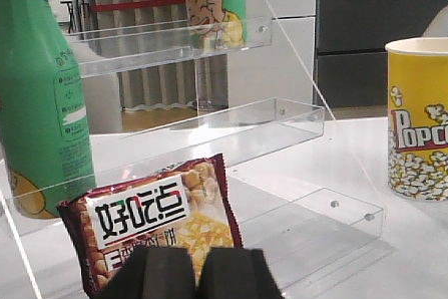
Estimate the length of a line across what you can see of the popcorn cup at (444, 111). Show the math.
Physical size ≈ 19.5 cm
Endpoints: (444, 37), (444, 199)
Size in pixels = 199 − 37 = 162 px
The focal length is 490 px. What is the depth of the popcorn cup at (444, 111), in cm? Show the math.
Depth = focal length × physical size ÷ size in pixels = 490 × 19.5 ÷ 162 = 59.0 cm
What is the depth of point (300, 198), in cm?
60.6
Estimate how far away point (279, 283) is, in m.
0.454
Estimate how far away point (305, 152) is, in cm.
78.0
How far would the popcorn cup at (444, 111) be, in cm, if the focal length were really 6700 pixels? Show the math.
Depth = focal length × physical size ÷ size in pixels = 6700 × 19.5 ÷ 162 = 806.5 cm
